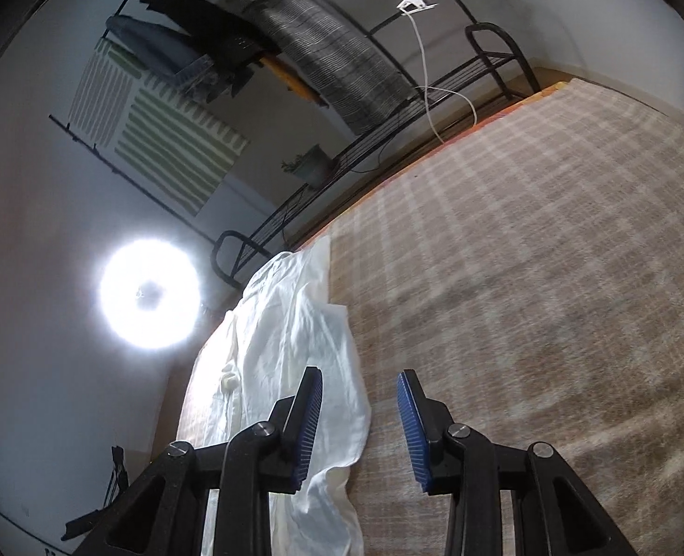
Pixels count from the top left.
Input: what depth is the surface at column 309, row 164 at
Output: 42.6 in
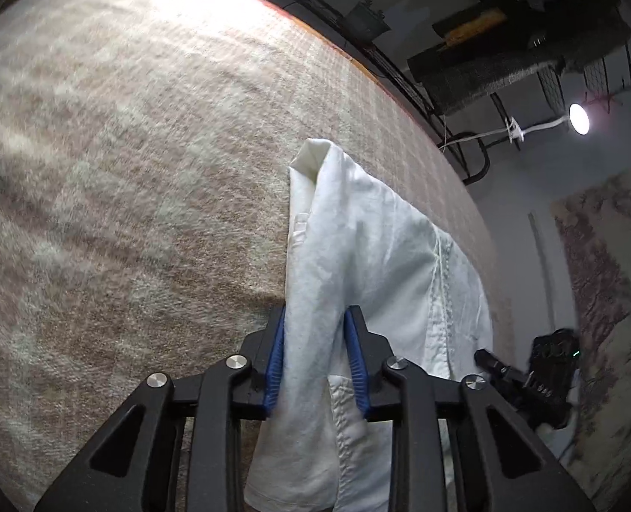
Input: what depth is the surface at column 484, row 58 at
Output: 21.7 in
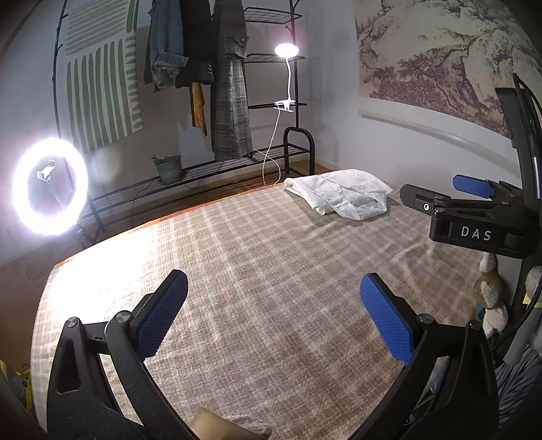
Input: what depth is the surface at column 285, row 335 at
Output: 10.1 in
